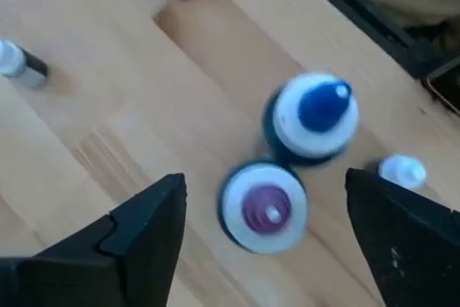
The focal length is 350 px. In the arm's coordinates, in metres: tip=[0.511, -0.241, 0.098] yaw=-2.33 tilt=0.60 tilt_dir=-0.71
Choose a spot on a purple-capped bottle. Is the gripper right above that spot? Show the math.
Purple-capped bottle: pixel (262, 206)
Spot straight below the gripper: (263, 180)
Error right in the image ≈ -0.002 m
Error up in the image ≈ -0.008 m
Image right, in the arm's axes = (cos(yaw), sin(yaw)) = (cos(-2.33), sin(-2.33)) = (-0.688, -0.725)
Image up, in the arm's axes = (-sin(yaw), cos(yaw)) = (0.725, -0.688)
Move = error right · image right + error up · image up = -0.002 · (-0.688, -0.725) + (-0.008) · (0.725, -0.688) = (-0.004, 0.007) m
Target = tip + move = (0.511, -0.241) + (-0.004, 0.007) = (0.507, -0.234) m
Length of the move = √((-0.004)² + 0.007²) = 0.008 m
Lined up (within 0.02 m)? 0.008 < 0.02, so yes
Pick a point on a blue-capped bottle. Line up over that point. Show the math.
Blue-capped bottle: pixel (313, 116)
Spot straight below the gripper: (263, 180)
Error right in the image ≈ 0.012 m
Error up in the image ≈ 0.015 m
Image right, in the arm's axes = (cos(yaw), sin(yaw)) = (cos(-2.33), sin(-2.33)) = (-0.688, -0.725)
Image up, in the arm's axes = (-sin(yaw), cos(yaw)) = (0.725, -0.688)
Move = error right · image right + error up · image up = 0.012 · (-0.688, -0.725) + 0.015 · (0.725, -0.688) = (0.003, -0.019) m
Target = tip + move = (0.511, -0.241) + (0.003, -0.019) = (0.514, -0.260) m
Length of the move = √(0.003² + (-0.019)²) = 0.019 m
Lined up before moving (within 0.02 m)? 0.019 < 0.02, so yes
